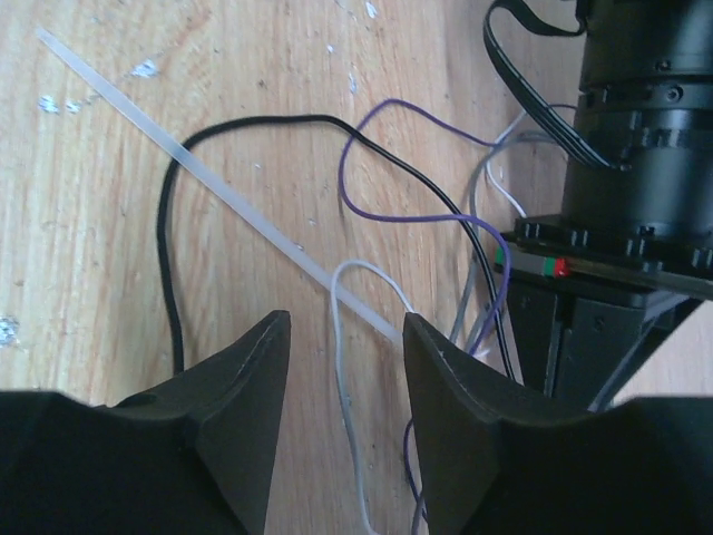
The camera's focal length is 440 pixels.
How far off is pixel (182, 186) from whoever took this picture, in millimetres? ~137 millimetres
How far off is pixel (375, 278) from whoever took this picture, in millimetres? ~184 millimetres
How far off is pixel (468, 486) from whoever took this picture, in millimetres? ~73 millimetres
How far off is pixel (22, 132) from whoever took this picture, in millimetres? ~113 millimetres
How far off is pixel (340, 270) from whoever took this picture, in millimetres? ~173 millimetres
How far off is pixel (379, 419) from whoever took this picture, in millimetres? ~180 millimetres
